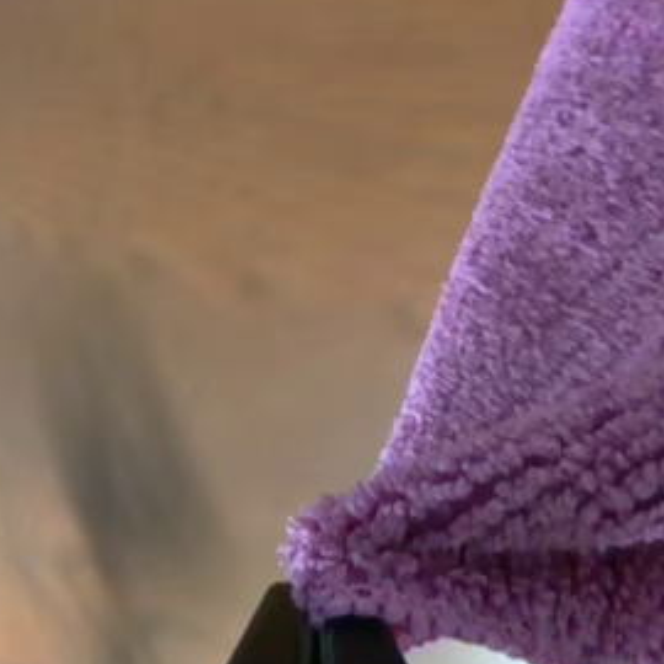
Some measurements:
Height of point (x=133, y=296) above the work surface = 0.0 centimetres
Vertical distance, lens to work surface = 21.3 centimetres
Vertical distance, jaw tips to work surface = 15.4 centimetres
